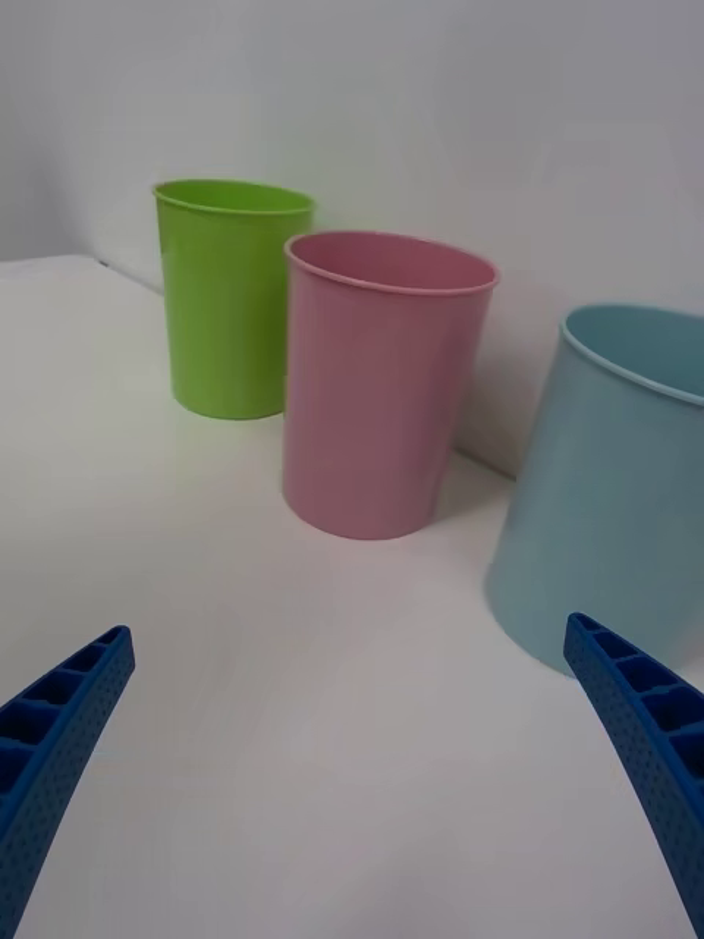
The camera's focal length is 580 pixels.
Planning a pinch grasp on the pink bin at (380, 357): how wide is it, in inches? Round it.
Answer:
Maybe 5 inches.
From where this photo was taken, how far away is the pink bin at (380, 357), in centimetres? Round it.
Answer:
40 centimetres, roughly.
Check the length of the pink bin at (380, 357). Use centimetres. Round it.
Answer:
I make the pink bin at (380, 357) about 26 centimetres.
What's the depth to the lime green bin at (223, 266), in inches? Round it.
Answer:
Approximately 21 inches.
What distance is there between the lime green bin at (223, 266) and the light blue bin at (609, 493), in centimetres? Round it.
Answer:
Roughly 40 centimetres in a straight line.
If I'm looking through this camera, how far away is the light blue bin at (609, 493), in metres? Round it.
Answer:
Its depth is about 0.33 metres.
